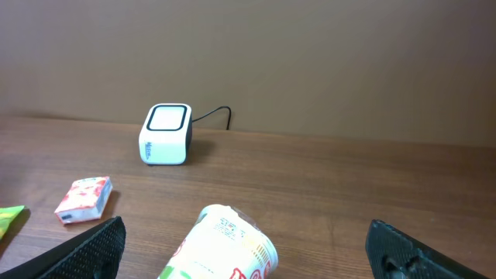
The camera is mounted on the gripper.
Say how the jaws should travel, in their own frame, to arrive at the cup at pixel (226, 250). left 1.7 cm, then down 10.7 cm, then forward 8.5 cm
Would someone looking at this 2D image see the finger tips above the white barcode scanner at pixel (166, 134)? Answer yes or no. no
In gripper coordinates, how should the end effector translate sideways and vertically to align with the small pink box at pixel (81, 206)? left 22.6 cm, then down 15.5 cm
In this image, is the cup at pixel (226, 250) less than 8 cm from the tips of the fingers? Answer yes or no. no
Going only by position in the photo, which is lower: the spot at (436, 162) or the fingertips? the fingertips
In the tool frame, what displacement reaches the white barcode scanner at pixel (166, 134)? left 15.4 cm, then down 12.1 cm, then forward 36.8 cm
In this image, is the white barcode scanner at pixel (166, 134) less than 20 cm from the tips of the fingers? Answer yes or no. no
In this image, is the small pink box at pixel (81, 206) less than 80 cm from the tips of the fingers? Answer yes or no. yes
